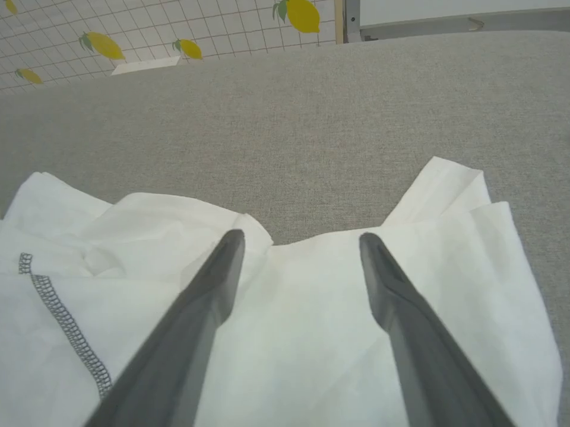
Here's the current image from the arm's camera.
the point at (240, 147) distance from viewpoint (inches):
10.0
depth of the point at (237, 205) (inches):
8.6
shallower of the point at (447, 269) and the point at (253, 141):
point at (447, 269)
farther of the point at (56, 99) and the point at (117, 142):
point at (56, 99)
